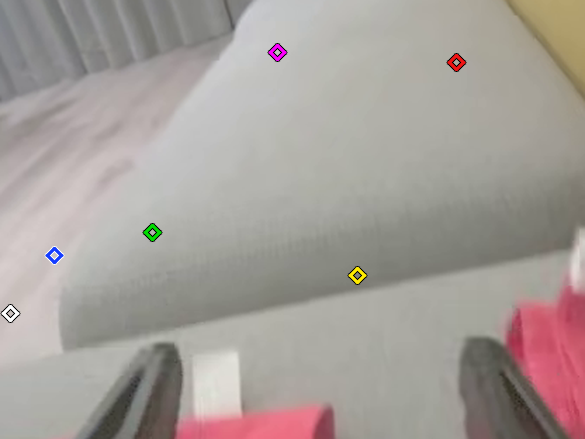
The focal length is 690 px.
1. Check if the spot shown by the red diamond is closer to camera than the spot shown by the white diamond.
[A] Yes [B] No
[A]
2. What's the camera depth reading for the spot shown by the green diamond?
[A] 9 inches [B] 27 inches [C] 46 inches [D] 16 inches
[B]
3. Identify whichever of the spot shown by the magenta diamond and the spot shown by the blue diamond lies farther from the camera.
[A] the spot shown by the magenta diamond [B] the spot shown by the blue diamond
[B]
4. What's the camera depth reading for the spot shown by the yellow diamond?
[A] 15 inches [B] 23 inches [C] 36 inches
[B]
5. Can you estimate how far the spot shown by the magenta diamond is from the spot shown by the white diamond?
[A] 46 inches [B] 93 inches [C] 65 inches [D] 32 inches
[D]
